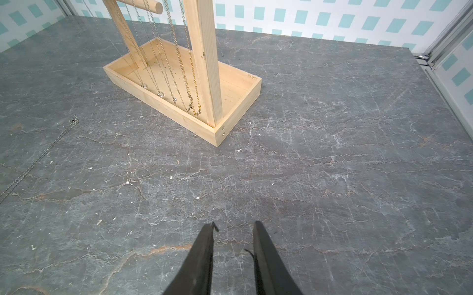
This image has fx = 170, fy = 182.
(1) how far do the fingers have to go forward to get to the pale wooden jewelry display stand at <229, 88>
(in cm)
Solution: 31.4 centimeters along the approach axis.
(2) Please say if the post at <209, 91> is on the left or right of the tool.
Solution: Should be left.
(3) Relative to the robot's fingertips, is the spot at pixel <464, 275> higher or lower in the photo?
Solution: The spot at pixel <464, 275> is lower in the photo.
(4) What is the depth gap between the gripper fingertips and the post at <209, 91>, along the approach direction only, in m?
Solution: 0.159 meters ahead.
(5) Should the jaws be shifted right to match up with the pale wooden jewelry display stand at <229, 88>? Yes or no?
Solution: no
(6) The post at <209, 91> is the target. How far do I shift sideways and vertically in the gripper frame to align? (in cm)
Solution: Move 3.2 centimeters to the left and 4.7 centimeters up.
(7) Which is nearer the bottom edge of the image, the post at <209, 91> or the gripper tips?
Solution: The gripper tips are closer to the bottom edge than the post at <209, 91>.
